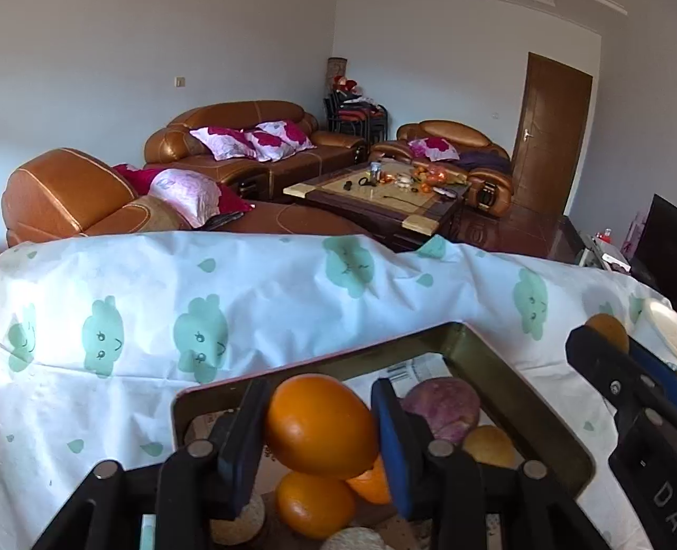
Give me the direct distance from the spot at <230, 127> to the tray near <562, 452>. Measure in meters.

2.88 m

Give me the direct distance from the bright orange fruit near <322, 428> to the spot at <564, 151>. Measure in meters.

4.59 m

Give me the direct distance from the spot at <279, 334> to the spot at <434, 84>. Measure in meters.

4.35 m

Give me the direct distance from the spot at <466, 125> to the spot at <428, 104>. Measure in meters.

0.56 m

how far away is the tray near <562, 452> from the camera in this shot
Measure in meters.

0.14 m

